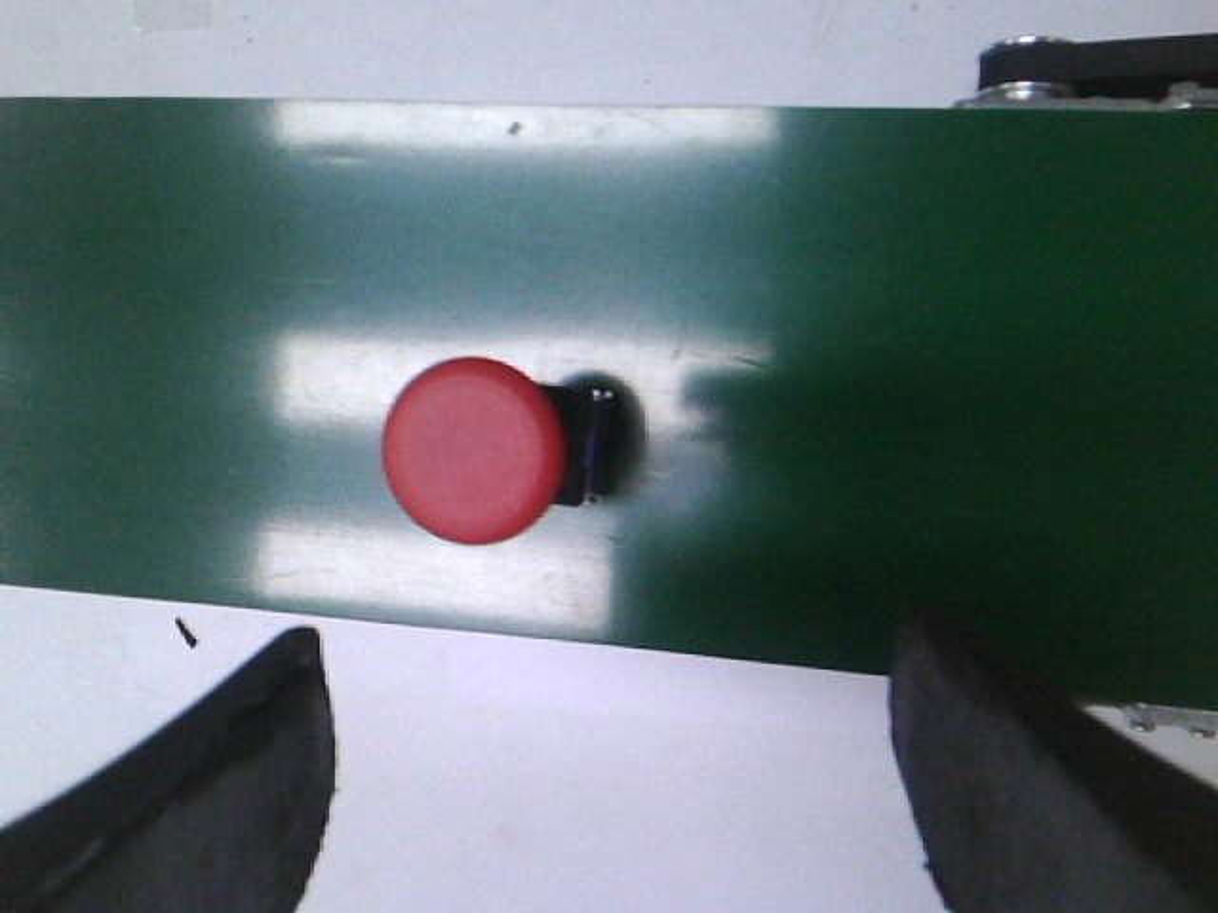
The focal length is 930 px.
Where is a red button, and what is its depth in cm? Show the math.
Pixel: (471, 447)
Opposite edges: (473, 358), (473, 543)
Span in the image = 543 - 358 = 185 px
Real span ≈ 3.4 cm
Distance from the camera = focal length * real span / span in the image = 930 * 3.4 / 185 = 17.1 cm
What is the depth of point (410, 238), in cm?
26.2
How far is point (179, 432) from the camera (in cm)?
27.8
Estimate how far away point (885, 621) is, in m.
0.246
